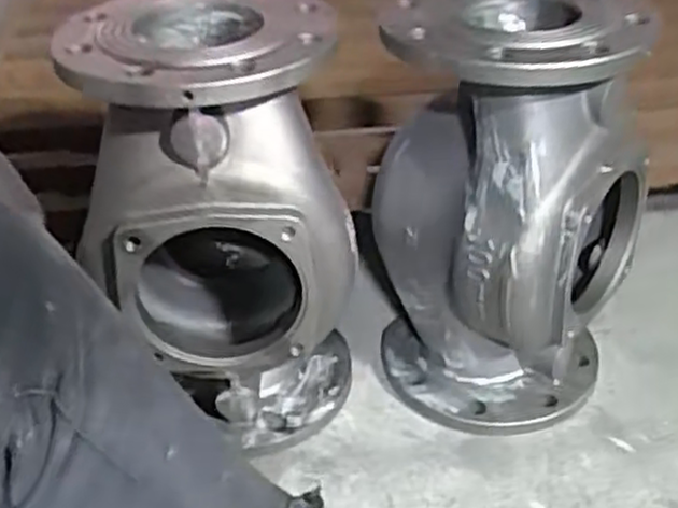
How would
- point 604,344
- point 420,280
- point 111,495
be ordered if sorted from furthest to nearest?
point 604,344 > point 420,280 > point 111,495

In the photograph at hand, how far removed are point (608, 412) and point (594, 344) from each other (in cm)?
9.3

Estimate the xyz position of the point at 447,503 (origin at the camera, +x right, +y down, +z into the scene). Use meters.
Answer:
(0.094, 0.216, 0.728)

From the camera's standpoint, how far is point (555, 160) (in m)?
0.627

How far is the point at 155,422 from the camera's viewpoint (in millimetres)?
401

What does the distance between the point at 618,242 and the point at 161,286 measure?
1.345ft

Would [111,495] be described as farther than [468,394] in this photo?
No

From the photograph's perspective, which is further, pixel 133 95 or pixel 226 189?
pixel 226 189

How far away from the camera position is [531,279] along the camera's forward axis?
0.657m

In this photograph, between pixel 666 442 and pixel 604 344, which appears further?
pixel 604 344

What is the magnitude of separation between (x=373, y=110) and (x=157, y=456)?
0.853m

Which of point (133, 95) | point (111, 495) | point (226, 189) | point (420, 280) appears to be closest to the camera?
point (111, 495)

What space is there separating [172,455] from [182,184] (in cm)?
26.4

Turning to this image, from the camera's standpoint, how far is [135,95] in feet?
1.882

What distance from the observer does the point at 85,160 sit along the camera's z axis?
95.6 centimetres

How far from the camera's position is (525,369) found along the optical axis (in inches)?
31.73

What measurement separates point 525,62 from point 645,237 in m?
0.478

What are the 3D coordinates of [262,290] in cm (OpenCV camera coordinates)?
(-7.4, 3.5, 82.2)

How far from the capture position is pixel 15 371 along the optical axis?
342 mm

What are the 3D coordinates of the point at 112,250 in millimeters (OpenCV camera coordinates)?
(-171, -3, 646)

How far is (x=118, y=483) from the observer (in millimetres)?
393

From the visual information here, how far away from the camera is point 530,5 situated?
0.692 m

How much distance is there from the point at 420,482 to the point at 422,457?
27 millimetres
